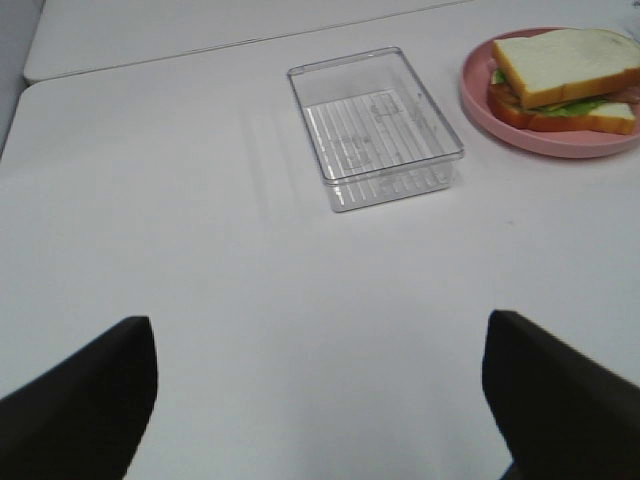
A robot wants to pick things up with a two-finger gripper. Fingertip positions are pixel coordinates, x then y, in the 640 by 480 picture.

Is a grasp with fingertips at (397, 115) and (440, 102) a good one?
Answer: Yes

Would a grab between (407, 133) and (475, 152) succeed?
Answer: Yes

